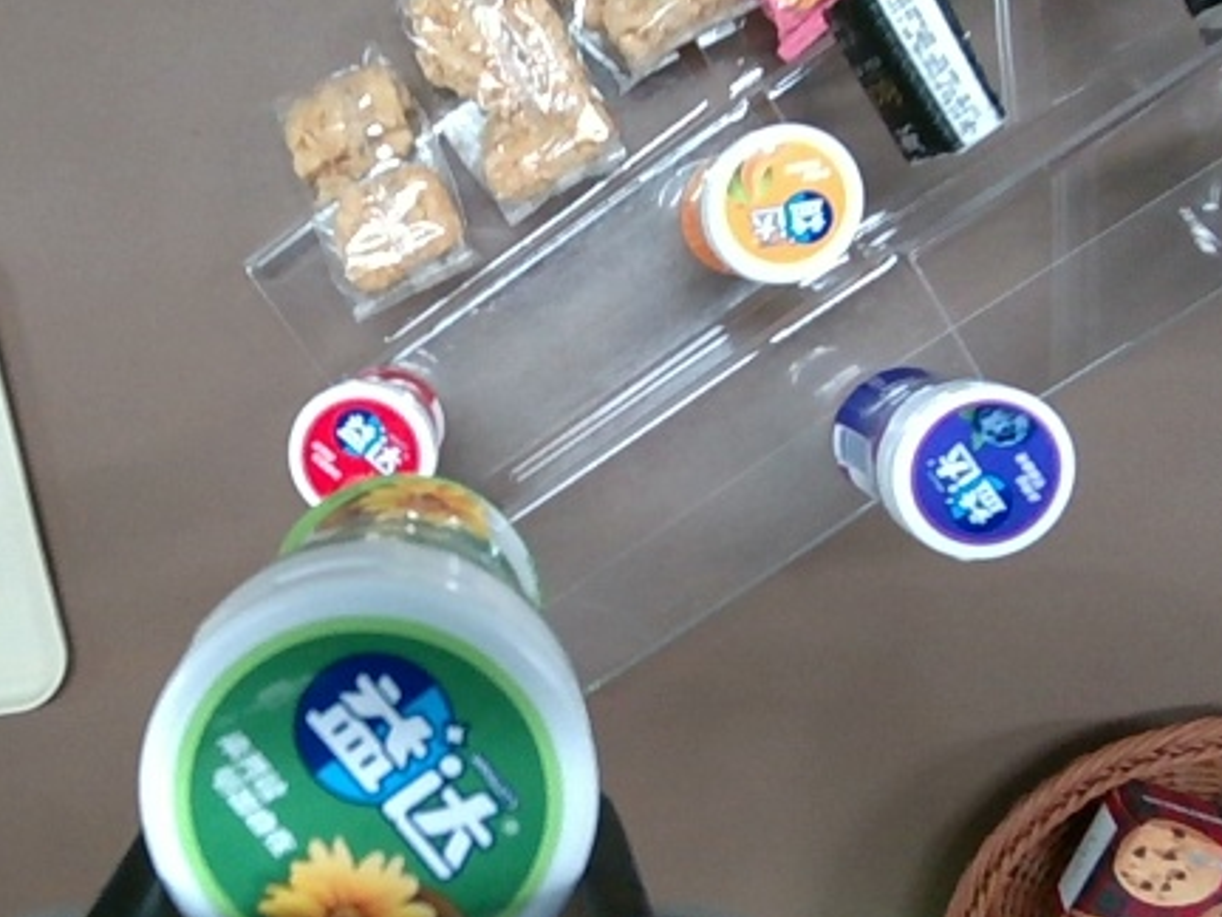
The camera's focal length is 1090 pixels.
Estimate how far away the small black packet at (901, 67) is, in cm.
40.4
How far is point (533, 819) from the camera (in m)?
0.127
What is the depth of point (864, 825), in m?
0.595
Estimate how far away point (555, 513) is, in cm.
57.7
